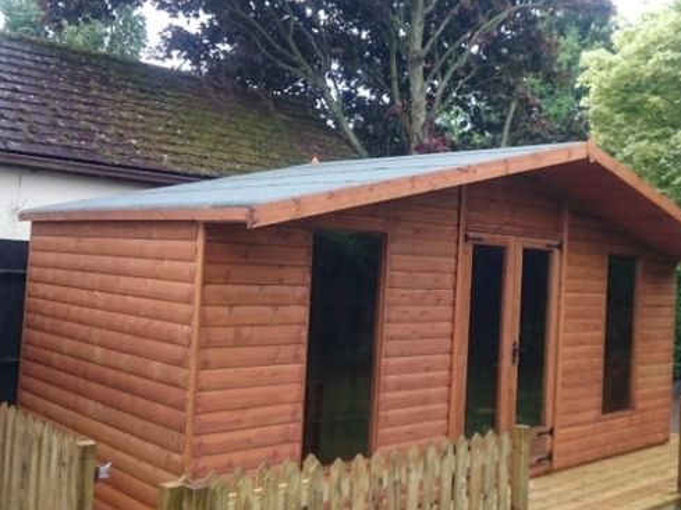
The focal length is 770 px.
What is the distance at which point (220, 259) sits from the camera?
5195 millimetres

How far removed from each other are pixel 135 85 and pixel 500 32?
7501 millimetres

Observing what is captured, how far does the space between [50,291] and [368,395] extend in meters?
2.97

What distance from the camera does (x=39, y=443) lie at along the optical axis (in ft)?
16.3

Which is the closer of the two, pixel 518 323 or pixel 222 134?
pixel 518 323

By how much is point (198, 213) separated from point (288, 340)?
119 cm

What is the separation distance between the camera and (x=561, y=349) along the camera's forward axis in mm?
7784

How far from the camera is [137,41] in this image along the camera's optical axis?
103ft

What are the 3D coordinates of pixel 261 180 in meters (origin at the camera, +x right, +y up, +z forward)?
(-0.72, 0.68, 7.08)

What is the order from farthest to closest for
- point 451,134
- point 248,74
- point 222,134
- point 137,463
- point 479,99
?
point 451,134
point 479,99
point 248,74
point 222,134
point 137,463

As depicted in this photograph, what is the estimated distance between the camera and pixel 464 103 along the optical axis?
1679 centimetres

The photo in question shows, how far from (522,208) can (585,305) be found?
4.73 ft

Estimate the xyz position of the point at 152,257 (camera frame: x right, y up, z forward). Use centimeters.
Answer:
(-133, -1, 560)

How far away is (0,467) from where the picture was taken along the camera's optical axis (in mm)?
5519

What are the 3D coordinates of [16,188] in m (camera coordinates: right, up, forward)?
(-3.47, 0.72, 8.51)

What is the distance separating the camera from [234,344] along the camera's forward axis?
17.3ft

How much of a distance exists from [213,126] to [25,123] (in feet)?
10.1

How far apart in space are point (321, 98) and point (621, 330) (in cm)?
833

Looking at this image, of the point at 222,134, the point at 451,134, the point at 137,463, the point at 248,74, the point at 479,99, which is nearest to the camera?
the point at 137,463

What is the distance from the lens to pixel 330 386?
19.6 ft

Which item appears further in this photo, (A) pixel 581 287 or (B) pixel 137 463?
(A) pixel 581 287

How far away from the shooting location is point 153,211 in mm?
5469

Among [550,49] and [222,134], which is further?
[550,49]
